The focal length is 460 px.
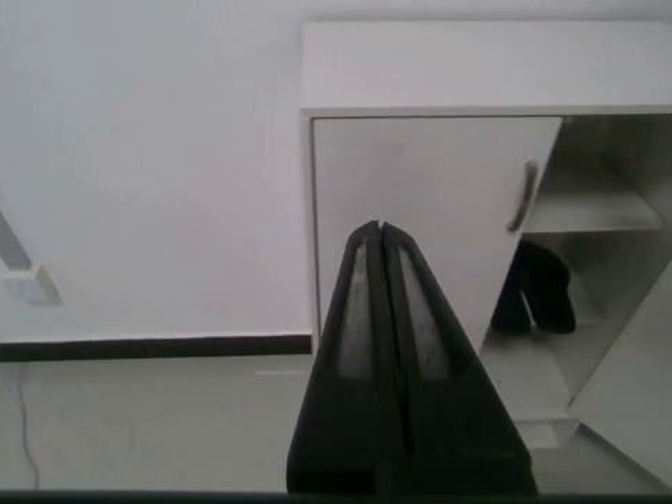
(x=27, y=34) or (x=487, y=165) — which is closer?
(x=487, y=165)

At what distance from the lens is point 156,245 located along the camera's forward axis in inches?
39.71

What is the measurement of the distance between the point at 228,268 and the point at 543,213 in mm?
680

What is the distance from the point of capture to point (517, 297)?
911 mm

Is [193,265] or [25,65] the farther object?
[193,265]

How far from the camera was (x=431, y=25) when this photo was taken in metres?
0.681

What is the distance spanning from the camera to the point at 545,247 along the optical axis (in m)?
1.025

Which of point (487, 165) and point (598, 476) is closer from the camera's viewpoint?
point (487, 165)

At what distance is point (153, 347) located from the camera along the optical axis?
1.234 m

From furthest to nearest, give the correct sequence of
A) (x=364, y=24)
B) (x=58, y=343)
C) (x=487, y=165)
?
(x=58, y=343) → (x=364, y=24) → (x=487, y=165)

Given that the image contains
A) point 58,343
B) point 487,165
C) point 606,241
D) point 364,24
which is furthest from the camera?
point 58,343

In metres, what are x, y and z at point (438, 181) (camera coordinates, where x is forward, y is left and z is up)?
(0.539, -0.121, 0.084)

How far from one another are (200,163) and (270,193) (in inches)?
5.73

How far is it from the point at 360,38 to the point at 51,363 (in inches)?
47.06

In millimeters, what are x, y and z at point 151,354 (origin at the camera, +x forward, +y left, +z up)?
(1250, 504, -281)

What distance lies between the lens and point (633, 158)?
79.1 cm

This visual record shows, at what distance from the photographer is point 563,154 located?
0.875 metres

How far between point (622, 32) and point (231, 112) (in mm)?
635

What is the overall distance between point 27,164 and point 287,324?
0.671 m

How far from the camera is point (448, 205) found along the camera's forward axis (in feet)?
1.854

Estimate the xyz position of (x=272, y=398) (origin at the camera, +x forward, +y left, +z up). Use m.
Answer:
(1.186, 0.167, -0.380)

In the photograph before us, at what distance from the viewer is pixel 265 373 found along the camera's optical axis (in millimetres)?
1235

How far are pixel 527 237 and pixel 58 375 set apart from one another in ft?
4.122
